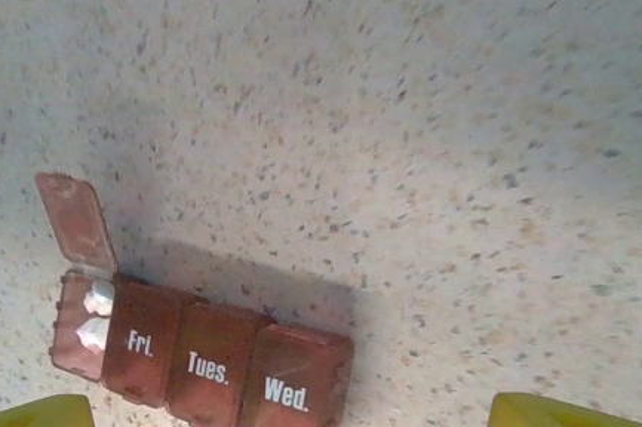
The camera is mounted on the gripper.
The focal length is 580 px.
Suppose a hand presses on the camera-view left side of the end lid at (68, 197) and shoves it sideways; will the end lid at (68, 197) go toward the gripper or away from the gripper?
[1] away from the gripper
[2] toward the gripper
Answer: [2]
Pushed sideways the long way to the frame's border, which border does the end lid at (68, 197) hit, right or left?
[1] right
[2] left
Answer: [1]
